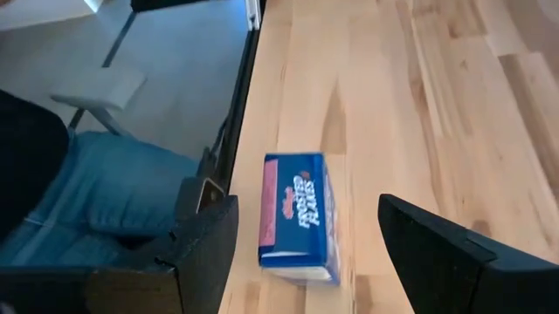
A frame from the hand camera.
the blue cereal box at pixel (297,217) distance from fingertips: 2 in
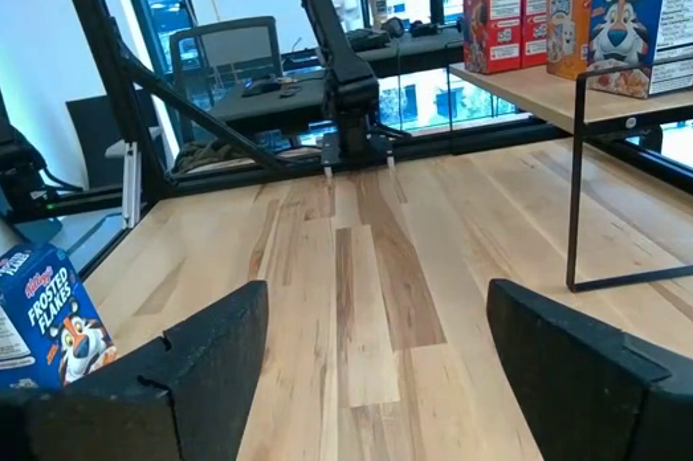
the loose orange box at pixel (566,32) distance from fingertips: 17 in
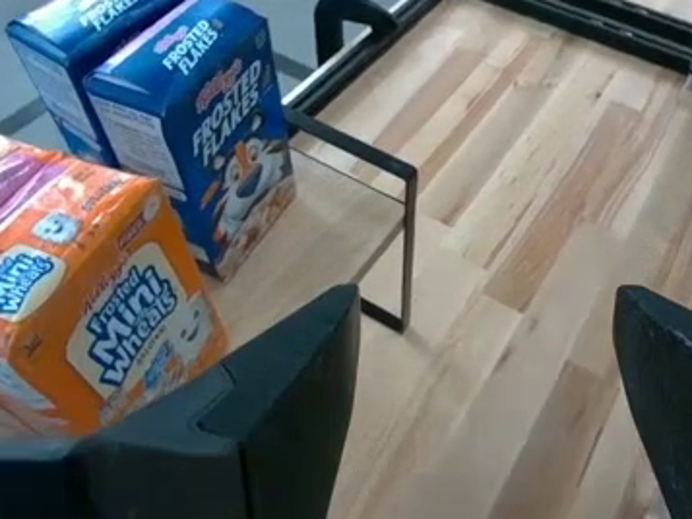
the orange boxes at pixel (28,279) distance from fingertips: 6 in
